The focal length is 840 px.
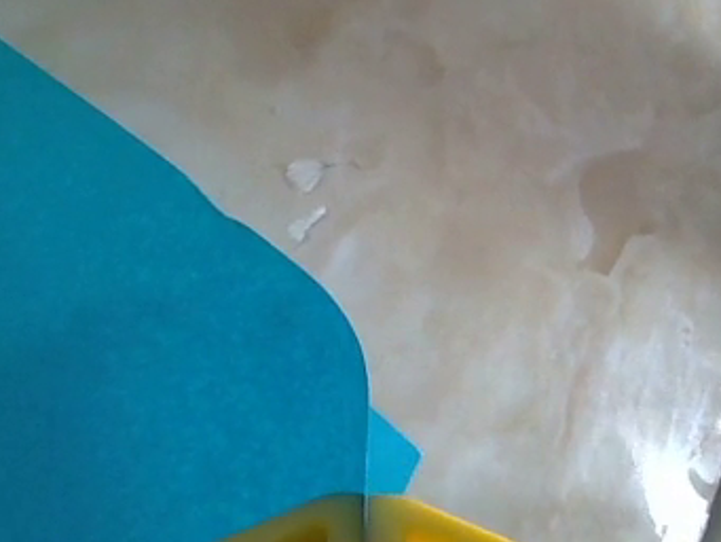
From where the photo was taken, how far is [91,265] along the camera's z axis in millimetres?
136

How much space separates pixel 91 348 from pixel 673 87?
0.197 metres

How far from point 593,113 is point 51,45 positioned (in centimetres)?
14.6

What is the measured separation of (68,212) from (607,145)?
0.151 meters

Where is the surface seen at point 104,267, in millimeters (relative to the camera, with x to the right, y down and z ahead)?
(-42, -1, 138)

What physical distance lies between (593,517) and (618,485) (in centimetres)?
1.2

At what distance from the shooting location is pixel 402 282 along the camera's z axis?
0.177 meters

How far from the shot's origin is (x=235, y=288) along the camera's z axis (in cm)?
14.9

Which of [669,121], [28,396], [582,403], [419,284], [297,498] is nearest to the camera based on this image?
[28,396]

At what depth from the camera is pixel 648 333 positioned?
22.5 centimetres

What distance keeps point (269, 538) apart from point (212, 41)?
10.7cm

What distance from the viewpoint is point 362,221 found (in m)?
0.173

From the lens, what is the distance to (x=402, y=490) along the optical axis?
6.50 inches

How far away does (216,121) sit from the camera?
6.17 inches

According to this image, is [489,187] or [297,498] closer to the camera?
[297,498]

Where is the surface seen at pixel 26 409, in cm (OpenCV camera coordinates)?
(-5.1, 2.1, 12.7)

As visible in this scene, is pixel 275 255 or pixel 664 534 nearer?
pixel 275 255

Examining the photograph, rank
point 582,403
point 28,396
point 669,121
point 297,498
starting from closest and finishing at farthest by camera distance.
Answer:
point 28,396 → point 297,498 → point 582,403 → point 669,121

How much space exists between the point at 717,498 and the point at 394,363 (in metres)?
0.118

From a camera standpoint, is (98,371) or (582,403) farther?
(582,403)

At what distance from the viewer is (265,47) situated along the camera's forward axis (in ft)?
0.544

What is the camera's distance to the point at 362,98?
0.587 feet

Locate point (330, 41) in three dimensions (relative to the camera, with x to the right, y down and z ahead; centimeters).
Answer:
(-0.6, -4.9, 17.7)
